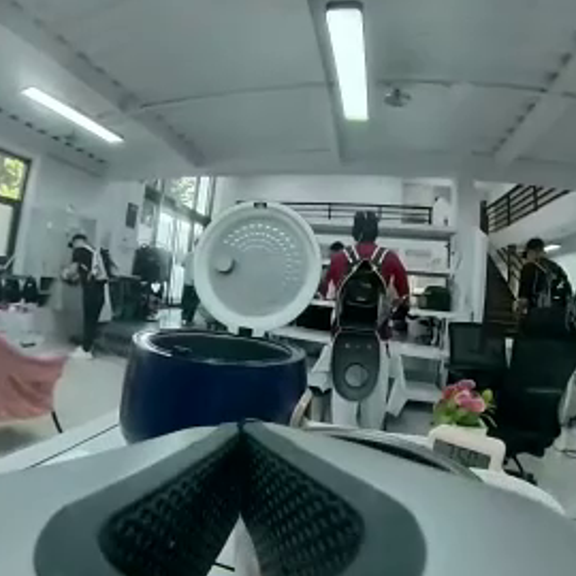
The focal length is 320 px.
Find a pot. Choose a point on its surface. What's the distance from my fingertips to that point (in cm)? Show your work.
Where the fingertips would meet: pixel (226, 415), depth: about 10.7 cm
Pot: pixel (186, 376), depth: about 38.5 cm
Ahead = object depth - fingertip depth = 38.5 - 10.7 = 27.8 cm
Right of the fingertips: about -6.7 cm
Down from the fingertips: about 8.7 cm
Total distance = sqrt(ahead^2 + right^2 + down^2) = sqrt(27.8^2 + (-6.7)^2 + 8.7^2) = 29.9 cm
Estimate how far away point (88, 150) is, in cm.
438.1
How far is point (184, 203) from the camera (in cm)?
513.6
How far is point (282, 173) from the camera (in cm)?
395.2
